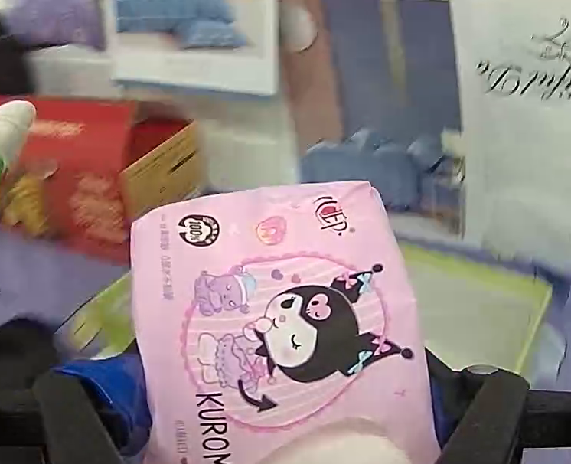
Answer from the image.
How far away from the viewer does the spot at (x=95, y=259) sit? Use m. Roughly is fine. approximately 0.57 meters
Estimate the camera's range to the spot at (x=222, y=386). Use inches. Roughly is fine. approximately 4 inches
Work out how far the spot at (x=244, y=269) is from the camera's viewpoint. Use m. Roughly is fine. approximately 0.11 meters
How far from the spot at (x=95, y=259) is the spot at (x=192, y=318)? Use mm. approximately 492 millimeters
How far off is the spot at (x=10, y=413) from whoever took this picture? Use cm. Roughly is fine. approximately 8 centimeters
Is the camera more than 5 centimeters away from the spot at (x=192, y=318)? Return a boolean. true
